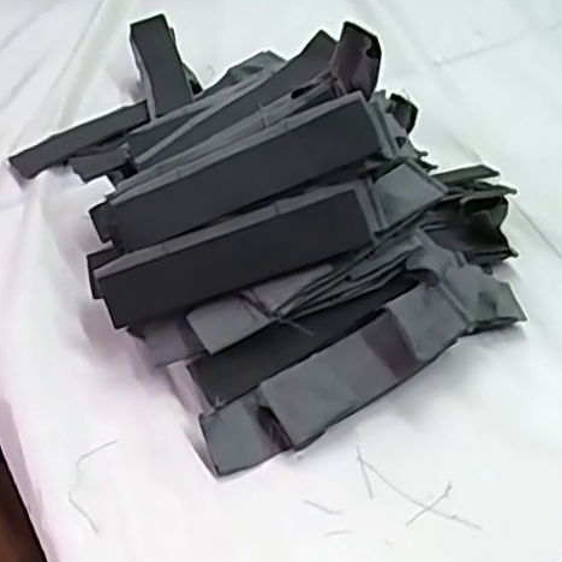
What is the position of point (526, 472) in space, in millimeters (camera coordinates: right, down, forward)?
(154, 120, 461)

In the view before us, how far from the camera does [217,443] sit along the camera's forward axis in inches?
18.59

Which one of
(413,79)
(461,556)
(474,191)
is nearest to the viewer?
(461,556)

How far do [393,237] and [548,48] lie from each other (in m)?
0.53

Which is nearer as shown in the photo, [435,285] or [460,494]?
[460,494]

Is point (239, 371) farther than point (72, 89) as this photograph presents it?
No

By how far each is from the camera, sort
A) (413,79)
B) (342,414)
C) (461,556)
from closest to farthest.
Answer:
(461,556) < (342,414) < (413,79)

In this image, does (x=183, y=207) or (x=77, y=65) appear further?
(x=77, y=65)

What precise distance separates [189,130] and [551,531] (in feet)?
1.26

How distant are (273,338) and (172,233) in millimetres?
99

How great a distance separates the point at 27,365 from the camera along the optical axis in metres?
0.53

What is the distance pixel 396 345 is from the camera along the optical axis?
0.51 m

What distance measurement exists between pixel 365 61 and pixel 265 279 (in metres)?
0.16

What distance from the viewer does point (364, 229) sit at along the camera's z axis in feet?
1.64

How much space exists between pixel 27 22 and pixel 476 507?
2.787 feet

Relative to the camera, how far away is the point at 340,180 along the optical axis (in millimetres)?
502

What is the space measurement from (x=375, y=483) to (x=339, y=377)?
72 millimetres

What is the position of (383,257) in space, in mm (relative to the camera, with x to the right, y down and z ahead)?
(71, -16, 516)

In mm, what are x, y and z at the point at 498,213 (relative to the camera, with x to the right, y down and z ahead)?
(166, -52, 568)

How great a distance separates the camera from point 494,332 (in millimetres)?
545

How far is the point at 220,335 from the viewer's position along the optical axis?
49.6 cm

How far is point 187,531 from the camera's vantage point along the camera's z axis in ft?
1.43

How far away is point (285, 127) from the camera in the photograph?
1.661 feet
